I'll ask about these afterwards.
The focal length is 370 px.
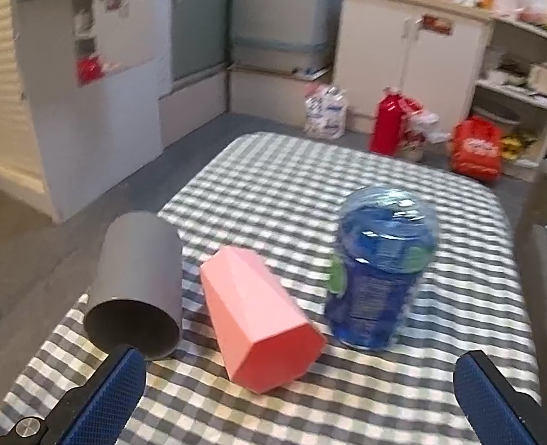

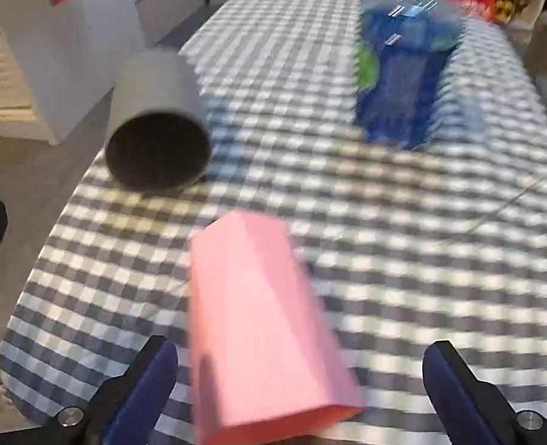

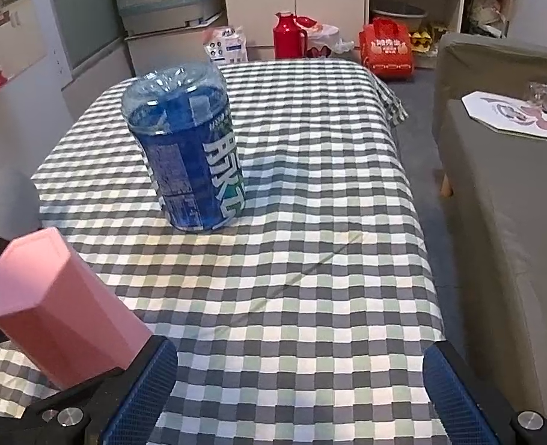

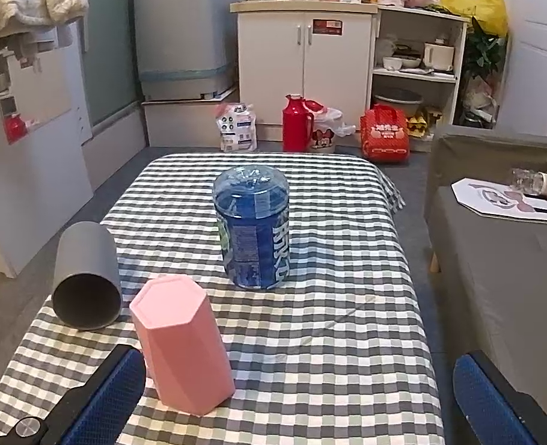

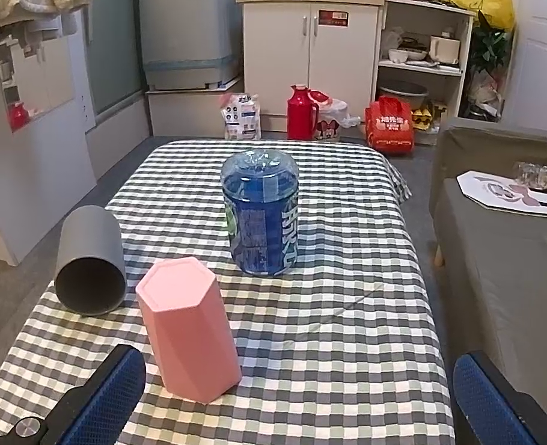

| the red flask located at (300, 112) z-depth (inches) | 64.5 |
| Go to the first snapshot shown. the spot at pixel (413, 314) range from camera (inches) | 11.7 |
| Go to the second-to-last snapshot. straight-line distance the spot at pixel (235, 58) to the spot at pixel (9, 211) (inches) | 58.9 |
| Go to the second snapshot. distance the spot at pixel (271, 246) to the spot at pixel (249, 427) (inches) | 3.1 |
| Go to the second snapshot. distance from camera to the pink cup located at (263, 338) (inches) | 5.1 |
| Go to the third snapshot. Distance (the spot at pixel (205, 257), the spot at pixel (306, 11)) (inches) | 68.9 |
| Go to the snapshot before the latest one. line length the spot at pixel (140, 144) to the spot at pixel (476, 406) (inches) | 88.5 |
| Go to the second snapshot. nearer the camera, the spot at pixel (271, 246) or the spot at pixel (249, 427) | spot at pixel (249, 427) |
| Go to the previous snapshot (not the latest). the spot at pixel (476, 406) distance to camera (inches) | 3.2 |
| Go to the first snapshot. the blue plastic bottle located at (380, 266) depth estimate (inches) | 8.6 |
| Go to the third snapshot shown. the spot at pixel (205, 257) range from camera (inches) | 10.2 |
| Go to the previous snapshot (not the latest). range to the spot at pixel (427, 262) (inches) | 46.1 |
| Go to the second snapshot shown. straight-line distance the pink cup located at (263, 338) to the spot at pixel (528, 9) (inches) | 86.8 |
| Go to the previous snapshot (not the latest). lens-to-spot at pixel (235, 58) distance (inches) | 80.4 |
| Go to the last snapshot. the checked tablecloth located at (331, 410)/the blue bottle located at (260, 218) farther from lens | blue bottle |
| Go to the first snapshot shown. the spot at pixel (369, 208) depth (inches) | 9.3 |
